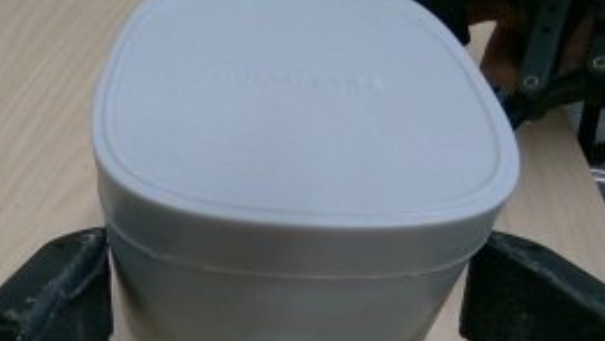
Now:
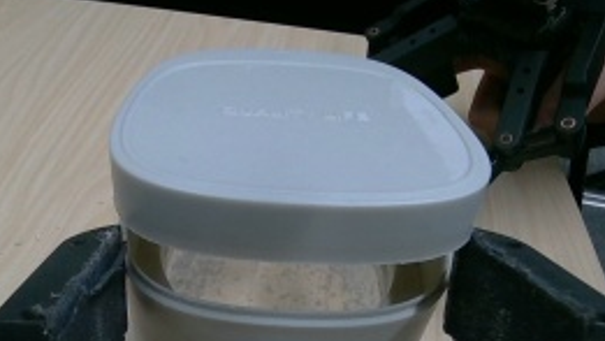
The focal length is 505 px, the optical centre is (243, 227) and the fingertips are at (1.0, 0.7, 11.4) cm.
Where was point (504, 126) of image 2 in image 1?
[527, 70]
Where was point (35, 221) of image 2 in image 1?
[16, 185]
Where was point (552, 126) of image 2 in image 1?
[582, 68]
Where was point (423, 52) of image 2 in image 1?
out of view
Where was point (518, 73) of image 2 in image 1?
[542, 11]
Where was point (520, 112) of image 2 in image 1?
[546, 53]
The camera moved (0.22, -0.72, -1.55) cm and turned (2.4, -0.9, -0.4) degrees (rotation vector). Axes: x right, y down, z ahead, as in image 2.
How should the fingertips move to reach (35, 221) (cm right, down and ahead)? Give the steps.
Same point in image 1: (16, 185)
Lens distortion: small
Without the rotation = (16, 185) rotated by (-2.4, 0.9, 0.4) degrees = (26, 205)
Parallax in y = 205 − 221 = -16 px
Pixels from centre = 205 − 227 = -22 px
Depth = (focal length × move down − pixels from centre × move ahead) / parallax = (505 × (-0.72) − (-22) × (-1.55)) / (-16) = (-363.6 − 34.1) / (-16) = -397.7 / (-16) = 24.9 cm
Right of the camera = (x − centre x) × depth / focal length = (35 − 243) × 24.9 / 505 = -10.3 cm
Down from the camera = (y − centre y) × depth / focal length = (221 − 227) × 24.9 / 505 = -0.3 cm
Offset = (right, down, depth) − fingertips = (-10.3, -0.3, 24.9) − (1.0, 0.7, 11.4) = (-11.3, -1.0, 13.5) cm
Between the fingers? no
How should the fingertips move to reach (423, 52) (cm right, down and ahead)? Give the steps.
Same point in image 1: out of view, so can't triangulate
Depth by eye ≈ 25.6 cm
Right of the camera = (x − centre x) × depth / focal length = (423 − 243) × 25.6 / 505 = 9.1 cm
Down from the camera = (y − centre y) × depth / focal length = (52 − 227) × 25.6 / 505 = -8.9 cm
Offset = (right, down, depth) − fingertips = (9.1, -8.9, 25.6) − (1.0, 0.7, 11.4) = (8.1, -9.6, 14.2) cm
Between the fingers? no
